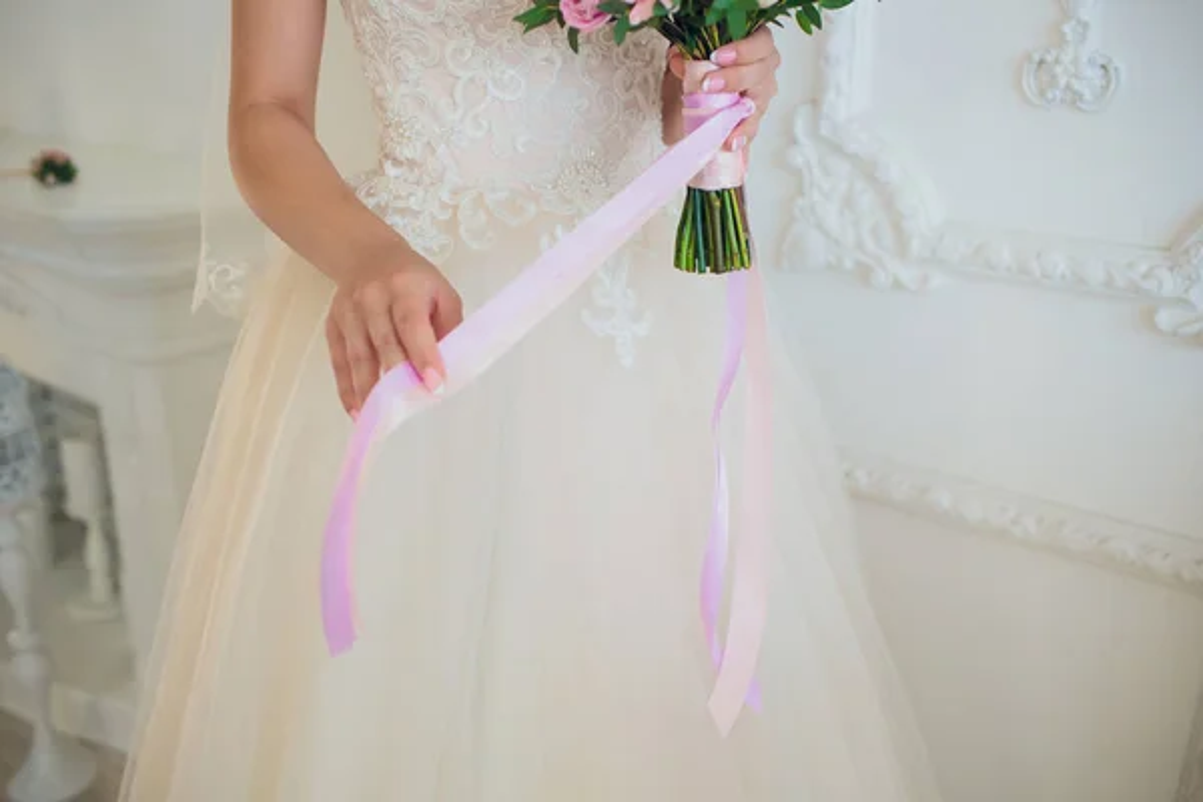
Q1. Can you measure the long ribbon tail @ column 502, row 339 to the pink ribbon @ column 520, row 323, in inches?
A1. roughly 0.9 inches

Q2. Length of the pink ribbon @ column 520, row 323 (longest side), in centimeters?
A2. roughly 58.8 centimeters

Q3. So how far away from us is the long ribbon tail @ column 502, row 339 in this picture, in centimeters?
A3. roughly 164.1 centimeters

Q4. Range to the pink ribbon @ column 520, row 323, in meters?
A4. roughly 1.647 meters

